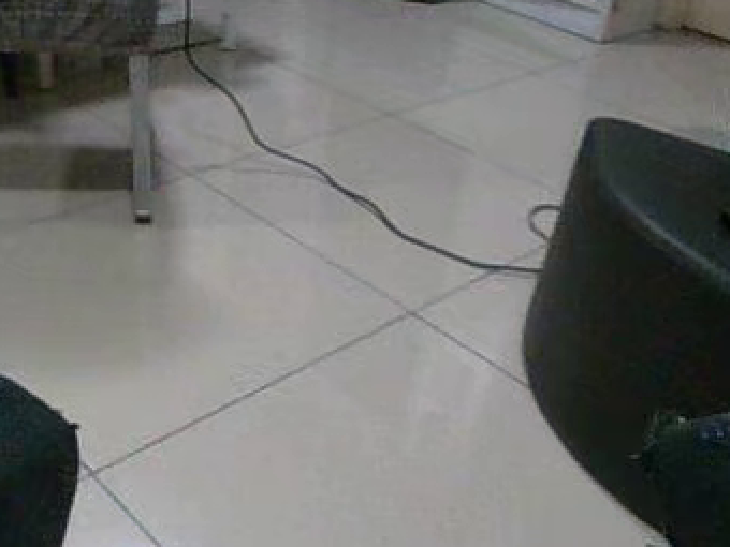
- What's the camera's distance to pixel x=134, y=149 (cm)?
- Around 137.5cm.
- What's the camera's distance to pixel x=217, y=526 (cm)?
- Around 92.5cm.
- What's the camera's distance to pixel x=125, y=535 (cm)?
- Around 90.0cm.
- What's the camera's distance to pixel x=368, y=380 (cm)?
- Around 116.2cm.
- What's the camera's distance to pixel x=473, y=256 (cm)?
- Around 146.8cm.
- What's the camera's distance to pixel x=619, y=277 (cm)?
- Around 99.3cm.
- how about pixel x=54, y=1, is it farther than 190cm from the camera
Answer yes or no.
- No.
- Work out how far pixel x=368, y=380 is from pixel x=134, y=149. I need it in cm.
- roughly 54.3cm
